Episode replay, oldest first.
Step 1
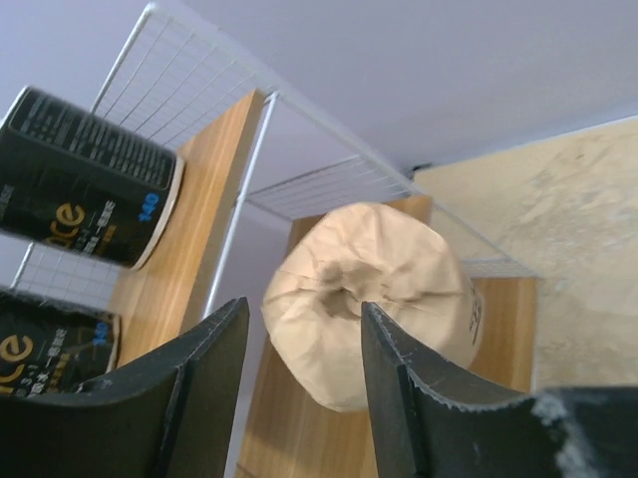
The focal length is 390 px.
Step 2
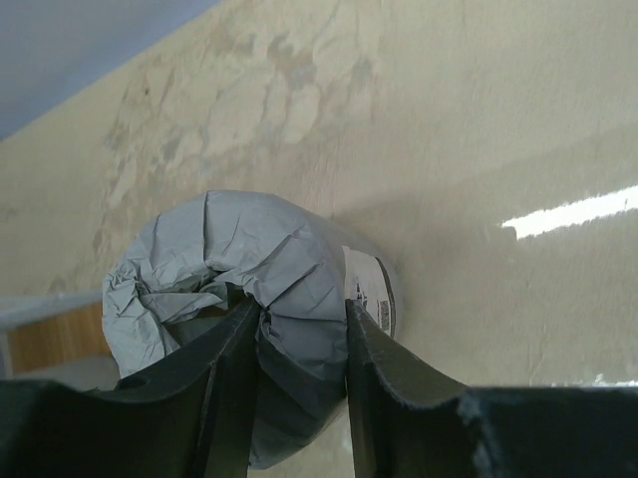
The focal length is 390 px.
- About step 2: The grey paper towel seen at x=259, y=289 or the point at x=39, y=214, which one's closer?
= grey paper towel seen at x=259, y=289
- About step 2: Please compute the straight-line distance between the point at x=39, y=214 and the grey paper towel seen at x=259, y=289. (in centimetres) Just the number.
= 37.5
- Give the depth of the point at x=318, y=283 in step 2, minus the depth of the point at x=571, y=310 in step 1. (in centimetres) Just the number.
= -30.8
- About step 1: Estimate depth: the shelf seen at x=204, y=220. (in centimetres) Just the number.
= 22.0
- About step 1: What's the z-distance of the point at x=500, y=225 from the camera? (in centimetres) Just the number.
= 53.7
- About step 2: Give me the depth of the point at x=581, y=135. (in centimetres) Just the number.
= 20.9
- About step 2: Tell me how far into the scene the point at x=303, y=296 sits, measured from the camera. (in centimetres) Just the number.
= 12.8
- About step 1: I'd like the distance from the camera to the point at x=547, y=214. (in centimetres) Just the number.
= 49.4
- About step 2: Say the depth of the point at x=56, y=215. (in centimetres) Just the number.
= 37.6
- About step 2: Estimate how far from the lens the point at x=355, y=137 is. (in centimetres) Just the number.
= 25.9
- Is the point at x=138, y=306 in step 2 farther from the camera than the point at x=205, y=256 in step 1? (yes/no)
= No.
